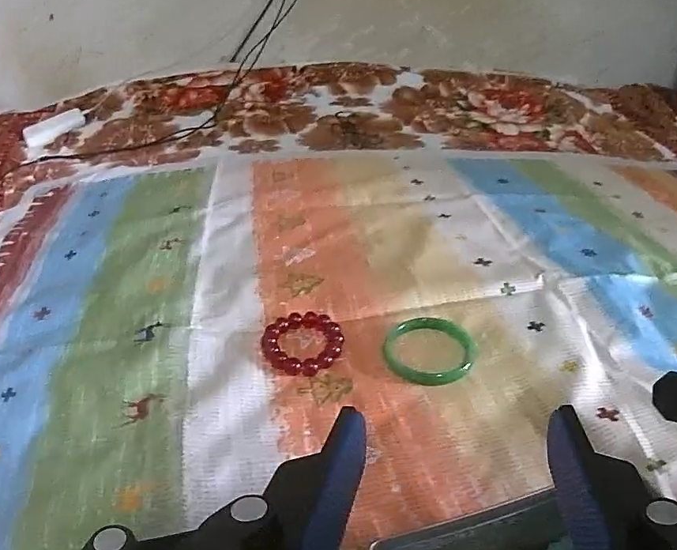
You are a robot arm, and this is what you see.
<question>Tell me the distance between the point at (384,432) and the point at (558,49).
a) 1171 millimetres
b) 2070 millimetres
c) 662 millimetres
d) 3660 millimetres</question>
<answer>a) 1171 millimetres</answer>
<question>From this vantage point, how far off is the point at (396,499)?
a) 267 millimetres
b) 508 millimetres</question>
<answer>a) 267 millimetres</answer>
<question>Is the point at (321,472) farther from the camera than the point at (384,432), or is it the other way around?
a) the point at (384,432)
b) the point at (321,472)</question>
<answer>a) the point at (384,432)</answer>
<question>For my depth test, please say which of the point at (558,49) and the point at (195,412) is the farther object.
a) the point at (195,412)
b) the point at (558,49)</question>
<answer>b) the point at (558,49)</answer>
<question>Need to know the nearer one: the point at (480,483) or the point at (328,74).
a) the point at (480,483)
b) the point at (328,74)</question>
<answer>a) the point at (480,483)</answer>
